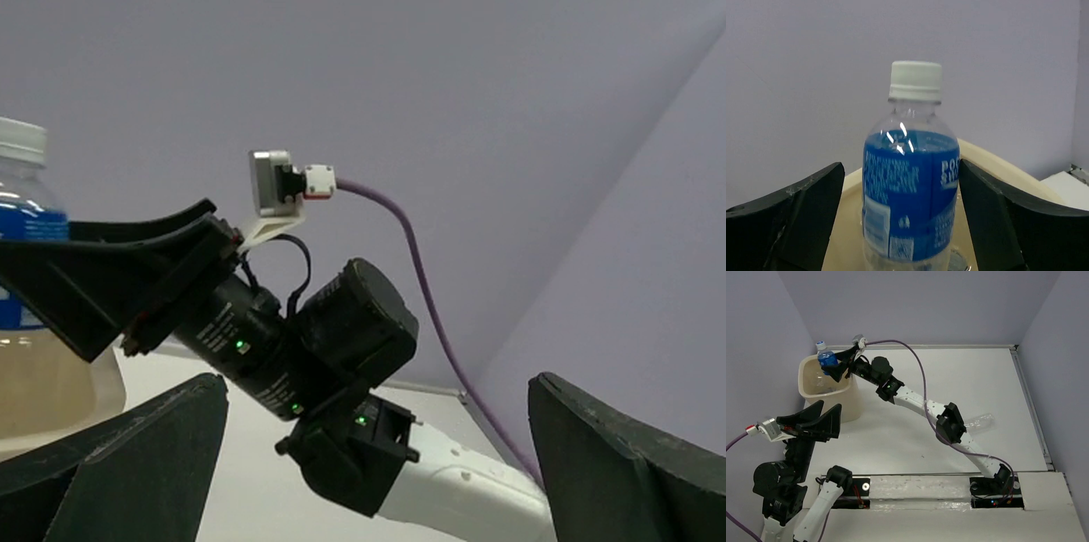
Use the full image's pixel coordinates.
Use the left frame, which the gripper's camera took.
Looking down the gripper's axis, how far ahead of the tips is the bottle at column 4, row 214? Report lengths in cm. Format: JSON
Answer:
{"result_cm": 15.0}
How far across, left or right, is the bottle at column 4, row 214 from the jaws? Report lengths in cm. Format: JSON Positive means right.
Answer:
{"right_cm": -20.9}
